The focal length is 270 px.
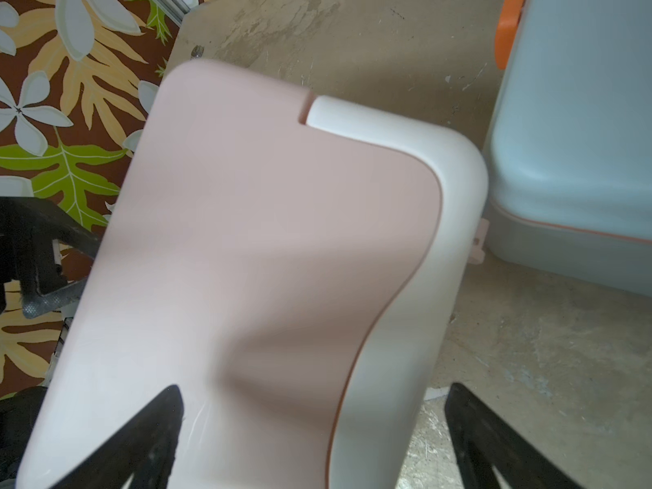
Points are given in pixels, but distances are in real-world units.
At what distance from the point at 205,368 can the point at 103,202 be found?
27.20 inches

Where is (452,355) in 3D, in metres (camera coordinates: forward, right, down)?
(0.239, 0.106, 0.088)

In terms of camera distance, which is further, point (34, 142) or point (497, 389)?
point (34, 142)

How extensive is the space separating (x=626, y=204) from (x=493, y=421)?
0.08 metres

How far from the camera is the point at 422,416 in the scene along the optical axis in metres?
0.24

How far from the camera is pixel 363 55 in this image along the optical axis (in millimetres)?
352

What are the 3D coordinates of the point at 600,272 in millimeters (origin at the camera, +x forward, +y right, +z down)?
(176, 166, 16)

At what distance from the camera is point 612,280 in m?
0.18

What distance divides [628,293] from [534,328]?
0.193 feet

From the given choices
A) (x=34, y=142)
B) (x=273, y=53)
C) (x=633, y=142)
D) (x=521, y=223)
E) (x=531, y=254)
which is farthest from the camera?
(x=34, y=142)

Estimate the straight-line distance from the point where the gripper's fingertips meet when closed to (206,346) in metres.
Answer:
0.05

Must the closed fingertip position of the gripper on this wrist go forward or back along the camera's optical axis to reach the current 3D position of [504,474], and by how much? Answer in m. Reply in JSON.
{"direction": "back", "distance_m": 0.025}

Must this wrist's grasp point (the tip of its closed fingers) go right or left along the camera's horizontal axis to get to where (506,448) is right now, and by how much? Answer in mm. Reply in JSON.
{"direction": "right", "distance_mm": 49}

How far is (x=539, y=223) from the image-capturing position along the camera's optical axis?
0.12m

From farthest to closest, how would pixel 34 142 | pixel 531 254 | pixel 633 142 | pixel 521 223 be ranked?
pixel 34 142, pixel 531 254, pixel 521 223, pixel 633 142

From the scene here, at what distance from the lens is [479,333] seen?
0.767 feet

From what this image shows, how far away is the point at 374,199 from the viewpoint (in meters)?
0.11

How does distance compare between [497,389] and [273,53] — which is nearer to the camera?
[497,389]

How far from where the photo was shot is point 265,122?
0.12 meters

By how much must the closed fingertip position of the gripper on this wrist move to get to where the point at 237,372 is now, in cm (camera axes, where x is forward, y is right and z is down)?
(1.5, -3.2, -0.2)

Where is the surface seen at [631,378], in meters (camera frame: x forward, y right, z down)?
(0.191, 0.199, 0.082)

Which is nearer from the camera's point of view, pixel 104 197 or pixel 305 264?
pixel 305 264

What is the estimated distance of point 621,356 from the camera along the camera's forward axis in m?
0.20

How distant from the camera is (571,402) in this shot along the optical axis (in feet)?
0.66

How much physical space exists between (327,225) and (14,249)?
0.19 metres

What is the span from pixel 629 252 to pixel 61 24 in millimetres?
843
